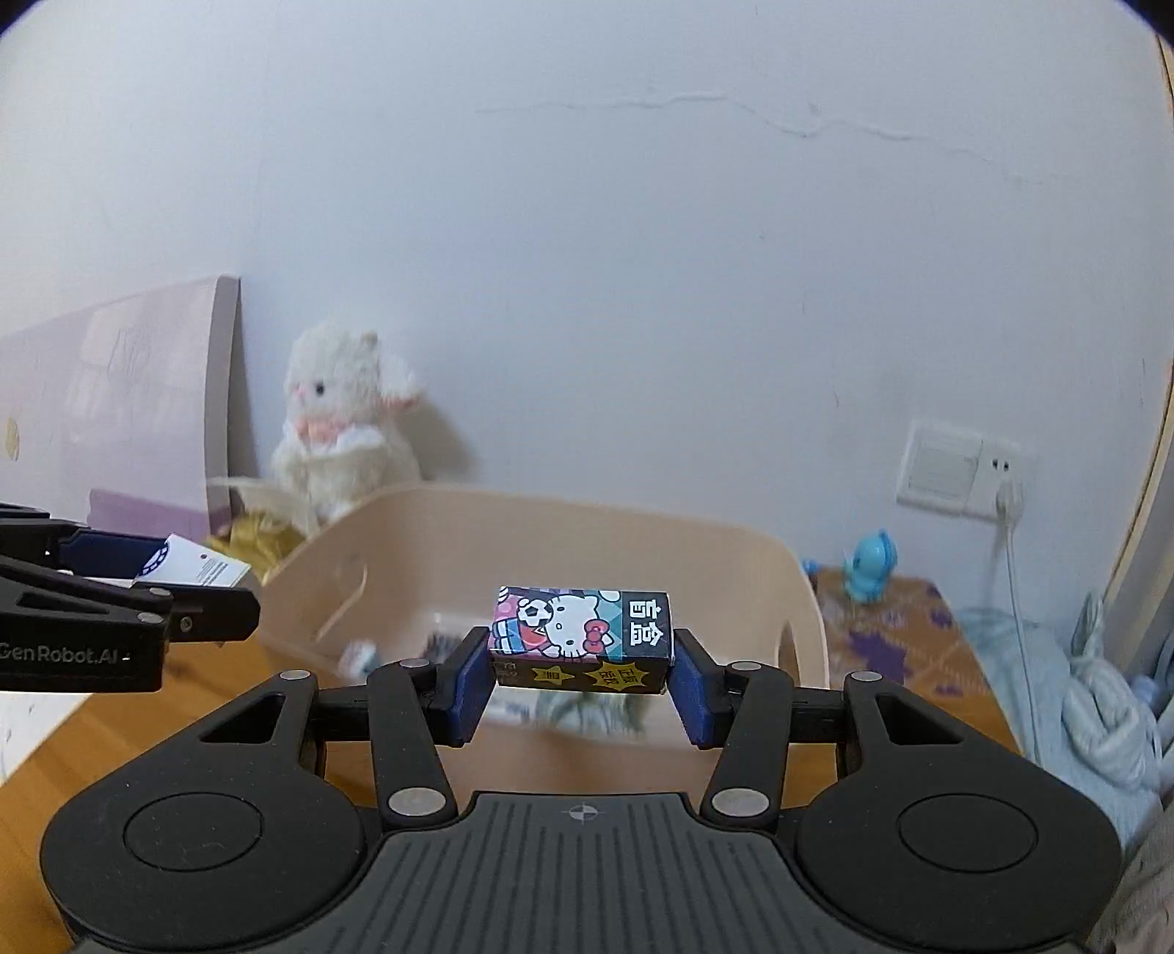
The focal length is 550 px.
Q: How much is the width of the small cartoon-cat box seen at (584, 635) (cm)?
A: 2.6 centimeters
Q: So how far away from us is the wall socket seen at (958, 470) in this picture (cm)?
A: 47.7 centimeters
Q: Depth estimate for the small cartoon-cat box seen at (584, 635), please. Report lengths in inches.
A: 5.1 inches
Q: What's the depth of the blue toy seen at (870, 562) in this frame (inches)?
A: 18.7 inches
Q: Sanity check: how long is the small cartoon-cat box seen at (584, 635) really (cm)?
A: 4.4 centimeters
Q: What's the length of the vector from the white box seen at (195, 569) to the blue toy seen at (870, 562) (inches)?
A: 20.6 inches
